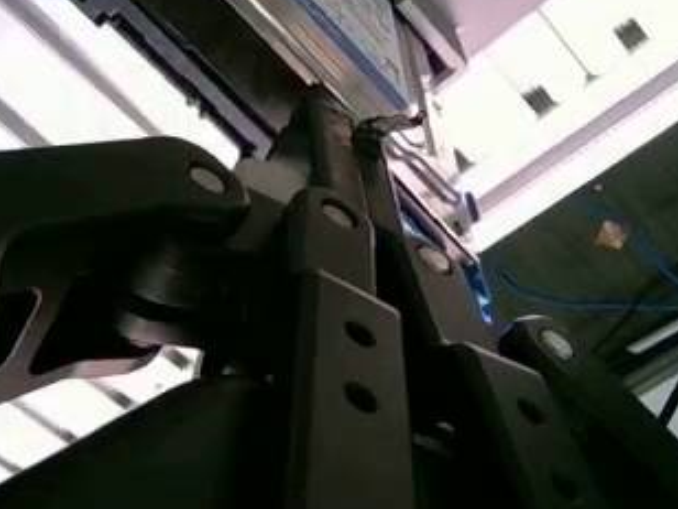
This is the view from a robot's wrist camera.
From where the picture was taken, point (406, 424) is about 85 mm away.
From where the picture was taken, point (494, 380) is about 98 mm away.
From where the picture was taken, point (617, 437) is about 108 mm away.
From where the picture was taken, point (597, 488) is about 89 mm away.
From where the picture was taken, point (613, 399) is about 115 mm away.
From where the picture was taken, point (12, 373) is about 95 mm away.
